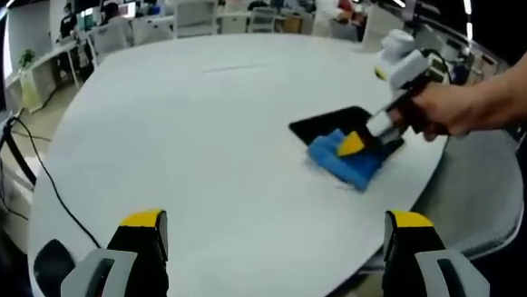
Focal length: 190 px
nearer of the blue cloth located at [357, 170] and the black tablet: blue cloth
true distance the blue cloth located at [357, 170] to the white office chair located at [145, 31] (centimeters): 291.4
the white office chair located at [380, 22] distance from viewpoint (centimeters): 109.1
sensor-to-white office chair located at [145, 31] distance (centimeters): 202.2
